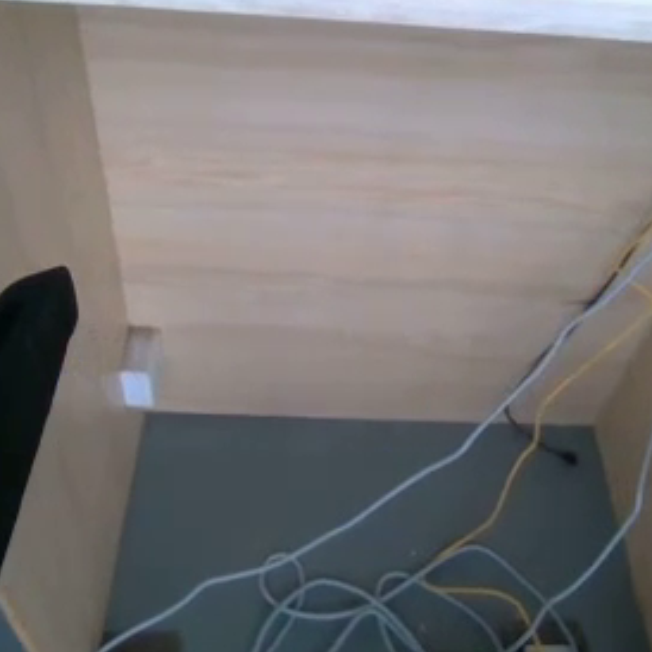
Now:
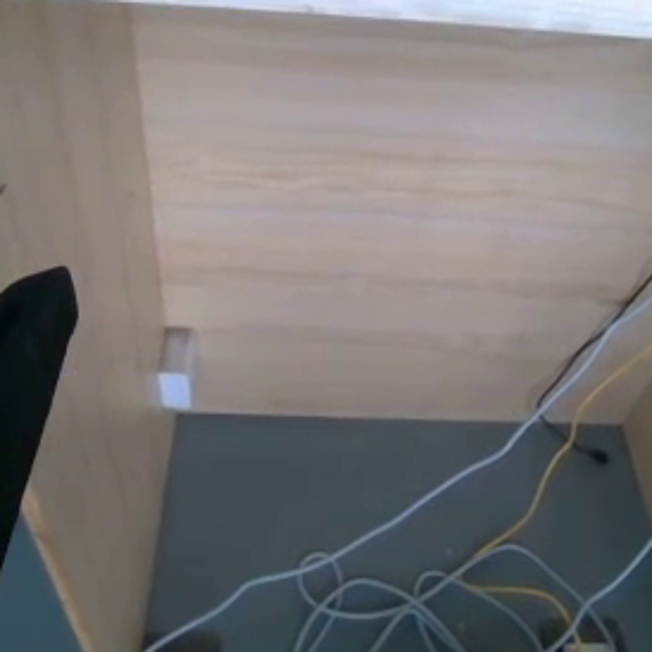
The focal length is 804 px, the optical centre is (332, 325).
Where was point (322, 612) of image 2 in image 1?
[282, 612]
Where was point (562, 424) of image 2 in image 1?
[528, 425]
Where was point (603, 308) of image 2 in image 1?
[565, 307]
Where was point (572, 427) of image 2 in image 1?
[535, 427]
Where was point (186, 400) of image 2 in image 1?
[148, 399]
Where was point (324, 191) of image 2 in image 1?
[279, 190]
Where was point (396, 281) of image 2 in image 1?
[356, 281]
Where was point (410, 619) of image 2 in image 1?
[371, 620]
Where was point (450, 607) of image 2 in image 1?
[412, 608]
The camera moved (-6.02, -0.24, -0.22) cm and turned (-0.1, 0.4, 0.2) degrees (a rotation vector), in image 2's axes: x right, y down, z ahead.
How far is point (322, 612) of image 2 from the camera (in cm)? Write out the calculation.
Same point in image 1: (282, 612)
Lens distortion: small
With the camera's turn undone = (282, 612) rotated by (0.1, -0.4, -0.2) degrees = (277, 611)
Shift in x = 277 - 322 = -45 px
Pixels from centre = 277 - 332 = -55 px
Depth = (focal length · move right - pixels from centre · move ahead) / shift = (804 · (-6.02) - (-55) · (-0.22)) / (-45) = (-4840.08 - 12.1) / (-45) = -4852.18 / (-45) = 107.8 cm
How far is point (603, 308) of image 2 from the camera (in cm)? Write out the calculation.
Same point in image 1: (565, 307)
Lens distortion: small
With the camera's turn undone = (565, 307) rotated by (0.1, -0.4, -0.2) degrees = (559, 305)
Shift in x = 559 - 603 = -44 px
Pixels from centre = 559 - 332 = 227 px
Depth = (focal length · move right - pixels from centre · move ahead) / shift = (804 · (-6.02) - 227 · (-0.22)) / (-44) = (-4840.08 - (-49.94)) / (-44) = -4790.14 / (-44) = 108.9 cm
